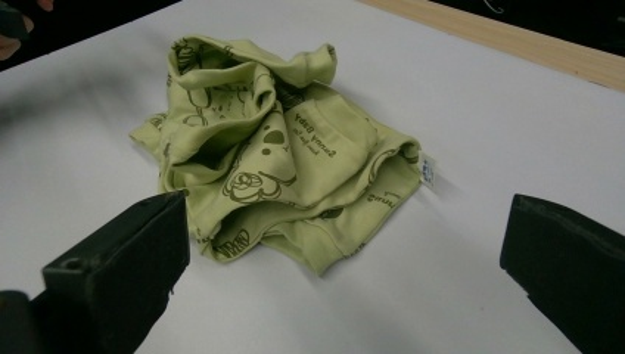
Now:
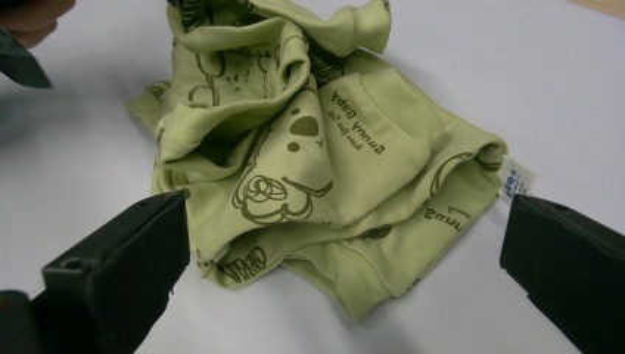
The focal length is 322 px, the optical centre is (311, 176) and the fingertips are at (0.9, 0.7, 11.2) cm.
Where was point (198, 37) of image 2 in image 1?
[190, 77]
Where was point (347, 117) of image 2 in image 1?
[307, 132]
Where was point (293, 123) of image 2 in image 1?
[265, 135]
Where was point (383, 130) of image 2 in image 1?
[334, 139]
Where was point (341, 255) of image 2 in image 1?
[305, 229]
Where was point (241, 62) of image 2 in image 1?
[223, 96]
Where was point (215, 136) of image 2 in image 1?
[208, 149]
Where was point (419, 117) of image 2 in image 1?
[358, 128]
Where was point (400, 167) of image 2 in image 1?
[346, 164]
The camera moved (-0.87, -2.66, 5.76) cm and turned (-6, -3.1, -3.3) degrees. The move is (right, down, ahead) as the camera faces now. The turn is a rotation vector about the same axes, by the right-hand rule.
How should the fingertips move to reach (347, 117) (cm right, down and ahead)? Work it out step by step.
Match in image 1: (307, 132)
Lens distortion: small
Without the rotation = (307, 132) rotated by (6, 3.1, 3.3) degrees = (328, 97)
Shift in y = 97 - 117 = -20 px
Pixels from centre = 97 - 176 = -79 px
Depth = (focal length * move down - pixels from centre * move ahead) / shift = (322 * (-2.66) - (-79) * 5.76) / (-20) = (-856.52 - (-455.04)) / (-20) = -401.48 / (-20) = 20.1 cm
Right of the camera = (x - centre x) * depth / focal length = (347 - 311) * 20.1 / 322 = 2.2 cm
Down from the camera = (y - centre y) * depth / focal length = (117 - 176) * 20.1 / 322 = -3.7 cm
Offset = (right, down, depth) - fingertips = (2.2, -3.7, 20.1) - (0.9, 0.7, 11.2) = (1.3, -4.4, 8.9) cm
Between the fingers? no
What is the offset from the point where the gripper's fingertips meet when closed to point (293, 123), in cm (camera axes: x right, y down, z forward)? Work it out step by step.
Match in image 1: (265, 135)
Lens distortion: small
Without the rotation = (265, 135) rotated by (6, 3.1, 3.3) degrees = (285, 98)
Shift in y = 98 - 123 = -25 px
Pixels from centre = 98 - 176 = -78 px
Depth = (focal length * move down - pixels from centre * move ahead) / shift = (322 * (-2.66) - (-78) * 5.76) / (-25) = (-856.52 - (-449.28)) / (-25) = -407.24 / (-25) = 16.3 cm
Right of the camera = (x - centre x) * depth / focal length = (293 - 311) * 16.3 / 322 = -0.9 cm
Down from the camera = (y - centre y) * depth / focal length = (123 - 176) * 16.3 / 322 = -2.7 cm
Offset = (right, down, depth) - fingertips = (-0.9, -2.7, 16.3) - (0.9, 0.7, 11.2) = (-1.8, -3.4, 5.1) cm
Between the fingers? no
